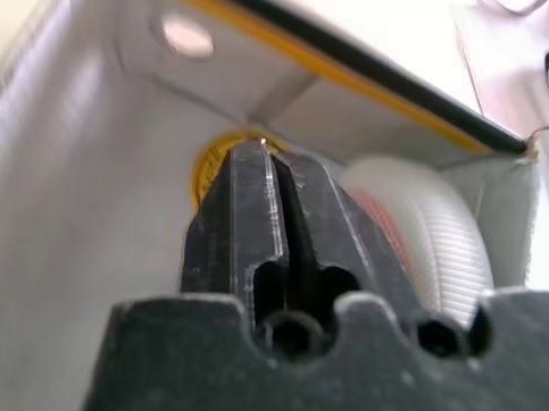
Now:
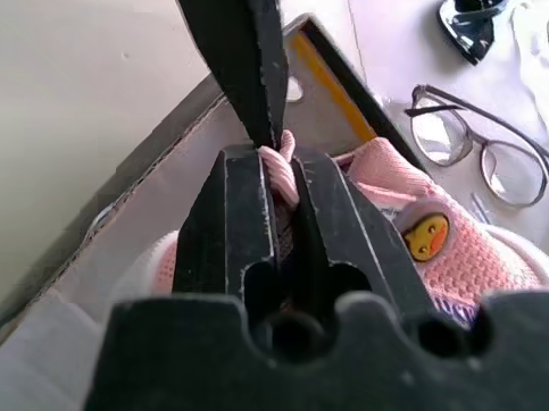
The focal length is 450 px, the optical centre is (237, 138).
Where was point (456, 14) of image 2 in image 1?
out of view
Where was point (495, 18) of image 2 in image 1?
out of view
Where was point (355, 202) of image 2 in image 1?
on the gripper
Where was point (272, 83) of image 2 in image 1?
moved
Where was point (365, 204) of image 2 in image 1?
on the gripper
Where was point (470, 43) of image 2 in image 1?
out of view
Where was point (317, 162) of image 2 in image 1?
on the gripper
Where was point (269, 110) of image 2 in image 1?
moved
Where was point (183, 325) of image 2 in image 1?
on the gripper
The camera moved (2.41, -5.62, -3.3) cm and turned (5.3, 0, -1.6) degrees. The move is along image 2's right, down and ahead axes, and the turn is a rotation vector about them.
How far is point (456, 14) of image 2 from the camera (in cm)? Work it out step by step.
In image 1: out of view, so can't triangulate
Depth by eye ≈ 31.6 cm
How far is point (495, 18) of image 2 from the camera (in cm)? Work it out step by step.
In image 1: out of view, so can't triangulate
Depth by eye ≈ 32.4 cm
